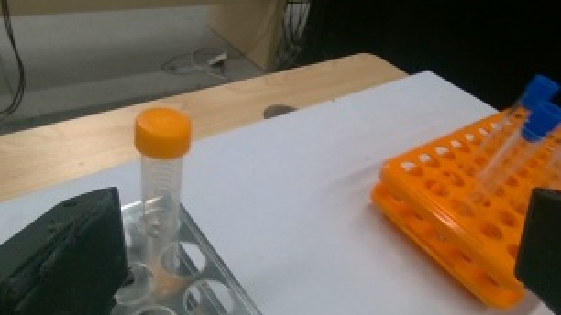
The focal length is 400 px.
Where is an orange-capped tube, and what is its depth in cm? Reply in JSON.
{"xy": [164, 125], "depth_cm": 14.7}
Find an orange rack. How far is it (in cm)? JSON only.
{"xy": [468, 235], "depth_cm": 25.3}
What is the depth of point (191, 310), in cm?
15.3
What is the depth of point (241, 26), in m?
1.91
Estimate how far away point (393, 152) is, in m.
0.39
